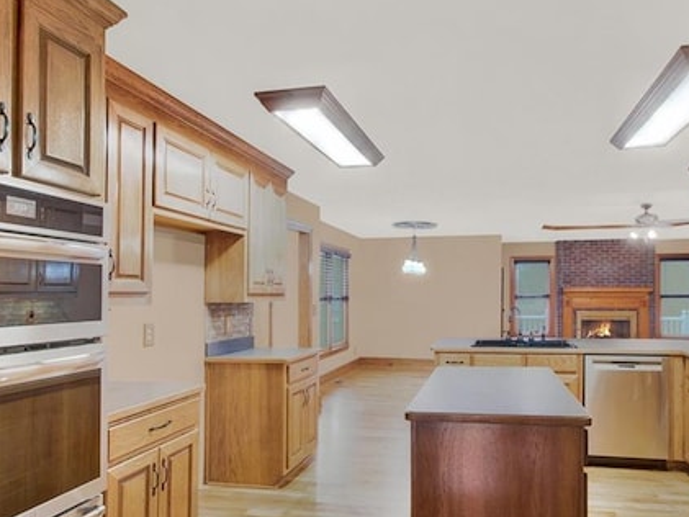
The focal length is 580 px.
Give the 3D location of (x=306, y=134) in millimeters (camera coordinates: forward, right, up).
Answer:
(3293, -209, 701)

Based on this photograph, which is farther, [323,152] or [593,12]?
[323,152]

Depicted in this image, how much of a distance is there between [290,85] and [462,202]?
3642mm

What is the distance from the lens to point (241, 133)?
3.51 meters

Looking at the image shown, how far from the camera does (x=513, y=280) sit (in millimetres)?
10362

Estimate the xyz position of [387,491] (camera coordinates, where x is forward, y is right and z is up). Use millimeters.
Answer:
(3900, 287, -1521)

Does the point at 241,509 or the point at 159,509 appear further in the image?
the point at 241,509

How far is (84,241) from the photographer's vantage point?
1909 mm

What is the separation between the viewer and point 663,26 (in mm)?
1905

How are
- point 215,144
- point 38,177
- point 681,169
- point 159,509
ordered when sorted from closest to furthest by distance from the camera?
point 38,177 < point 159,509 < point 215,144 < point 681,169

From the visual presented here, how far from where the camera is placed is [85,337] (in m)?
1.91

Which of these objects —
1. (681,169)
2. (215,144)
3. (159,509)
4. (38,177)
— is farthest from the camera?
(681,169)

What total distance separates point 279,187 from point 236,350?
1.25 m

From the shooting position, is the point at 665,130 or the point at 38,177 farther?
the point at 665,130

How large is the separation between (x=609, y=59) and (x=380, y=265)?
7871 mm

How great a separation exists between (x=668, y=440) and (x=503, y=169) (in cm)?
231

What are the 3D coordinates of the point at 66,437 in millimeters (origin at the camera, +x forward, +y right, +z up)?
(1880, -839, -540)

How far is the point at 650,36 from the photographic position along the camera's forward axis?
6.53 ft

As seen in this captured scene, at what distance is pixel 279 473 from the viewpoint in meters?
3.97

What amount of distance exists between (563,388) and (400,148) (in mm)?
1812

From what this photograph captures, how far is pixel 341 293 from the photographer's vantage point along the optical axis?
9.33 m

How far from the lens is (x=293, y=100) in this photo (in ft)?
9.05

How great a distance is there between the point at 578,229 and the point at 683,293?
2.58m
